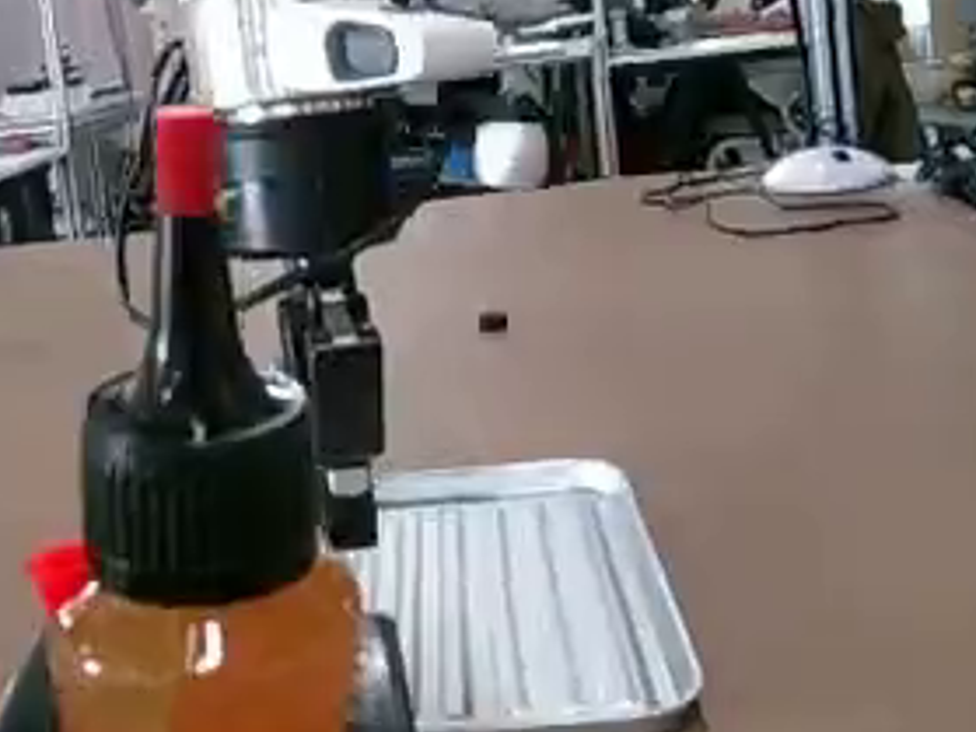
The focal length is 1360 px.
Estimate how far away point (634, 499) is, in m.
0.678
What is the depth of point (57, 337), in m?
1.212
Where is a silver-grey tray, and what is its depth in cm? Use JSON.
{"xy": [519, 576], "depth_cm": 59.8}
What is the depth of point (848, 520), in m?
0.625
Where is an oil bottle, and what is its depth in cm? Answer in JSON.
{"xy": [201, 663], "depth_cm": 11.4}
